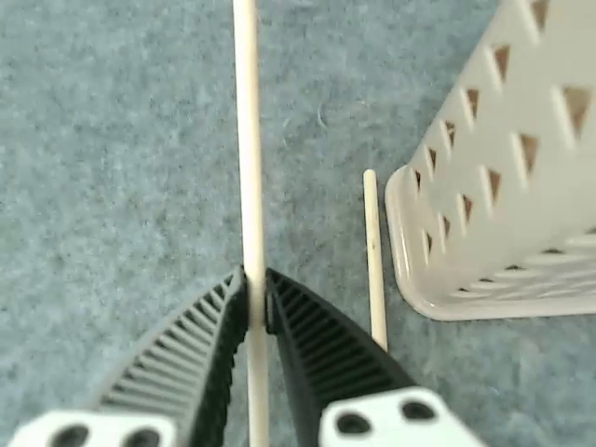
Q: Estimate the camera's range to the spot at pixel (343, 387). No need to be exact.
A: Approx. 8 cm.
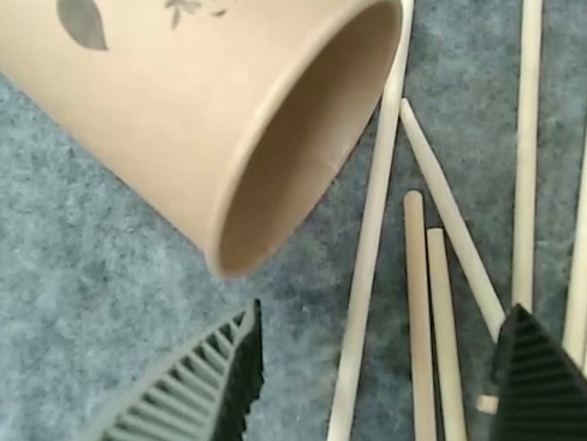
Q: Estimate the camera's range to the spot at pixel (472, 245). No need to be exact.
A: Approx. 15 cm.
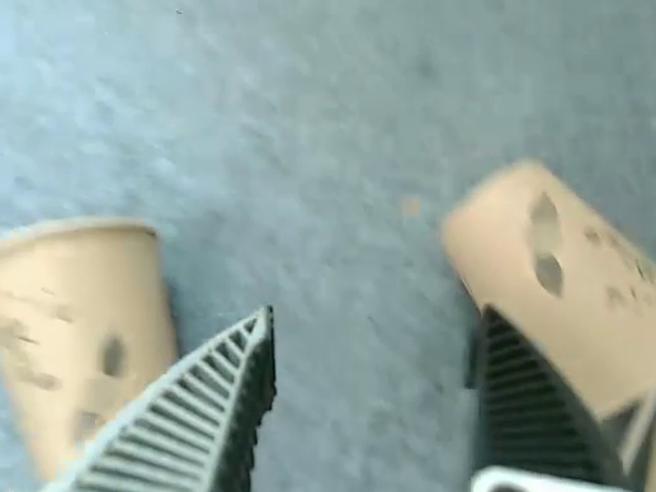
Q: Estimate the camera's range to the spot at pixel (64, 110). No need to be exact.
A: Approx. 26 cm.
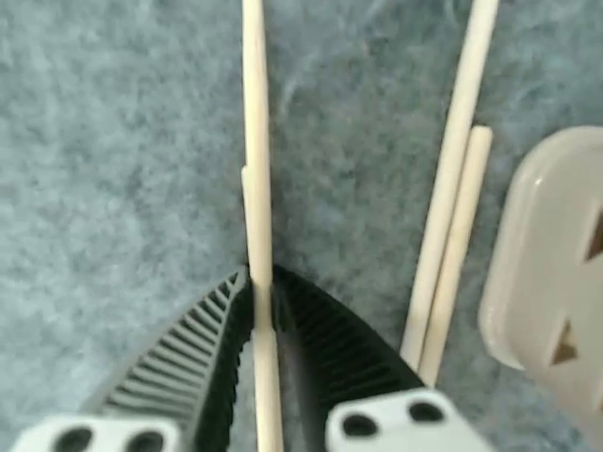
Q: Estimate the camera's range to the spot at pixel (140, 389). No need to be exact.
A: Approx. 8 cm.
